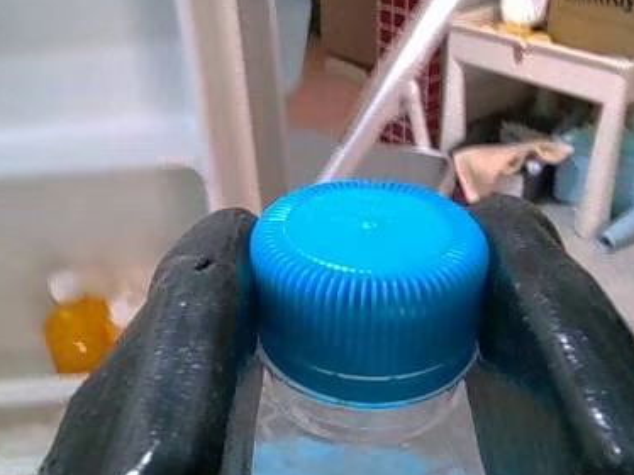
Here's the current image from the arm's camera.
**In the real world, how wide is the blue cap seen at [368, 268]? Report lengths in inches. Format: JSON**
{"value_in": 1.0}

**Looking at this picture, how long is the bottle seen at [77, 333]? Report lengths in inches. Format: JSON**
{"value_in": 3.9}

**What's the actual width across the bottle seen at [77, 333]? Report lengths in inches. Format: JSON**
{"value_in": 2.4}

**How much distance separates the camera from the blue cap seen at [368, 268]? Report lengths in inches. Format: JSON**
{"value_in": 3.1}

